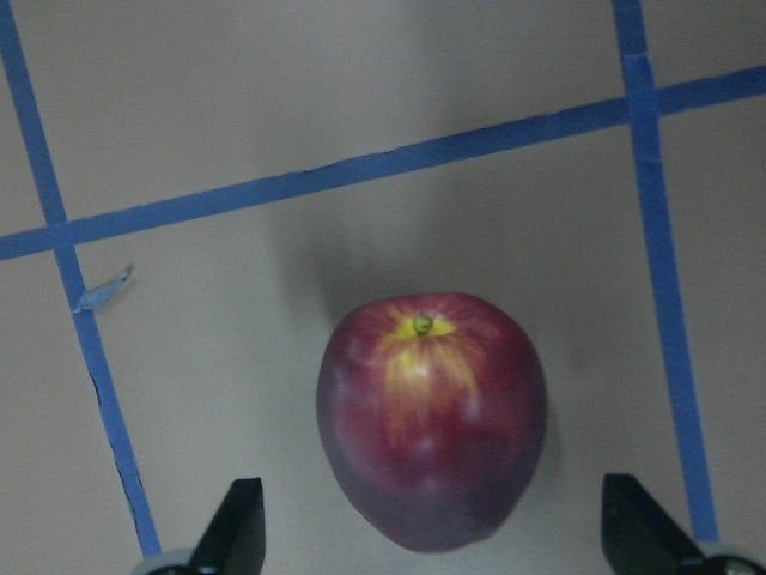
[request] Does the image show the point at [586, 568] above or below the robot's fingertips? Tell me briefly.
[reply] The point at [586, 568] appears below the robot's fingertips in the image.
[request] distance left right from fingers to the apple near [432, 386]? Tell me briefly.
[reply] That's 2 mm to the right.
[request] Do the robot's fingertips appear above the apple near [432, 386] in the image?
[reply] No.
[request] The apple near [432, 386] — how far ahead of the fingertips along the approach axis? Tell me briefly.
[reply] 18 mm ahead.
